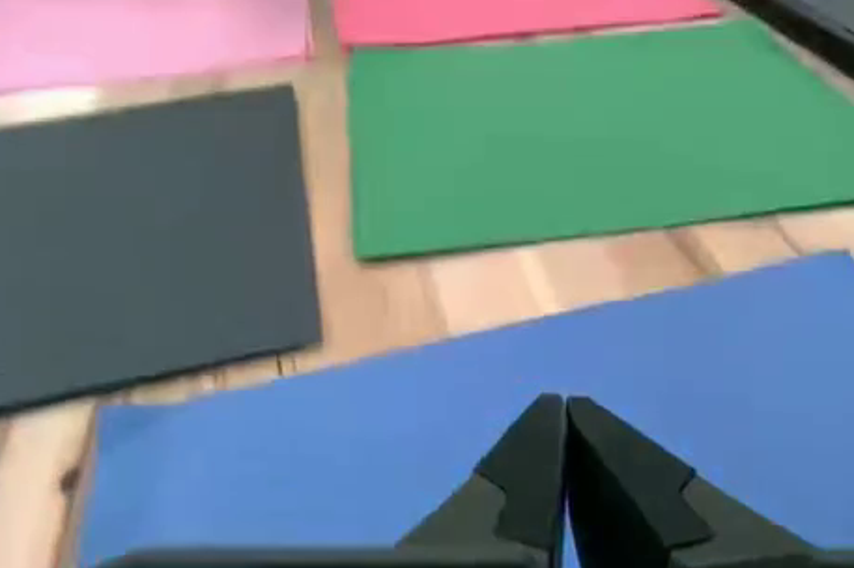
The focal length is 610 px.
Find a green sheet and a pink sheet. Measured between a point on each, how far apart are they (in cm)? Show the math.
Green sheet: pixel (598, 135), depth ≈ 35.3 cm
Pink sheet: pixel (387, 15), depth ≈ 50.0 cm
Offset in the image plane ≈ 21.3 cm
Depth offset = 50.0 − 35.3 = 14.7 cm
Distance = √(offset in the image plane² + depth offset²) = √(21.3² + 14.7²) = 25.9 cm
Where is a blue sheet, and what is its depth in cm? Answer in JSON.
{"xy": [768, 369], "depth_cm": 22.3}
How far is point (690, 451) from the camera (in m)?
0.20
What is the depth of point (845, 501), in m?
0.18
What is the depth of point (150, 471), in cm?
19.5
